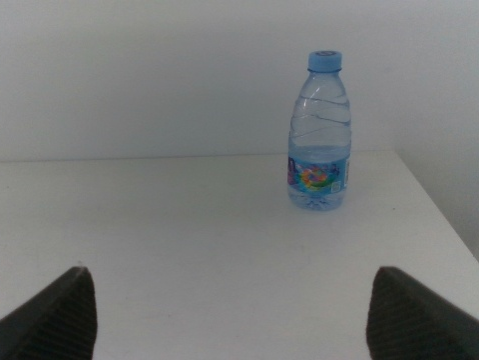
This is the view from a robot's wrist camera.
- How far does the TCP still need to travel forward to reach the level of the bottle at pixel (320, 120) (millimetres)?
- 342 mm.
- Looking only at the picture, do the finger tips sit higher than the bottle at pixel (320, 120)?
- No.
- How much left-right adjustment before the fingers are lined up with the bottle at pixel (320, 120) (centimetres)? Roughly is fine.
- 10 cm right.
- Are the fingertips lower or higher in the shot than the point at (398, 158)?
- Lower.
